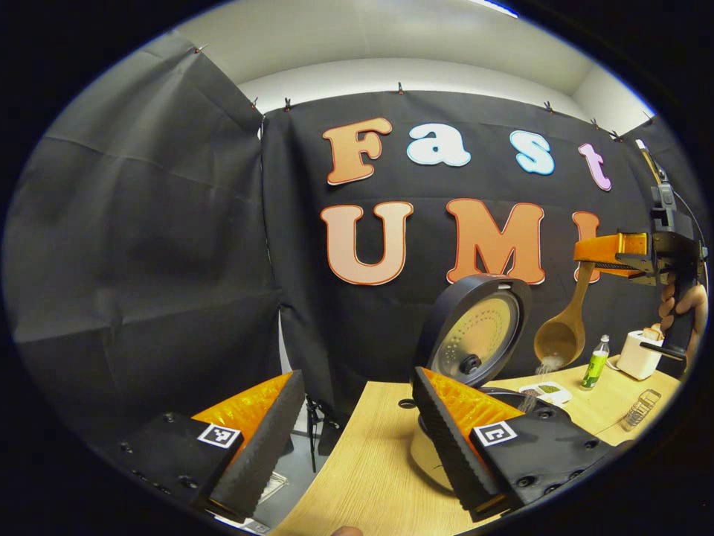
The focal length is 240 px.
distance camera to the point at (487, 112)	68 centimeters
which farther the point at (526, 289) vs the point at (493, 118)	The point at (493, 118)
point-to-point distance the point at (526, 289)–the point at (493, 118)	87 centimeters
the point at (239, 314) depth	66 centimeters
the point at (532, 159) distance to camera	64 centimeters
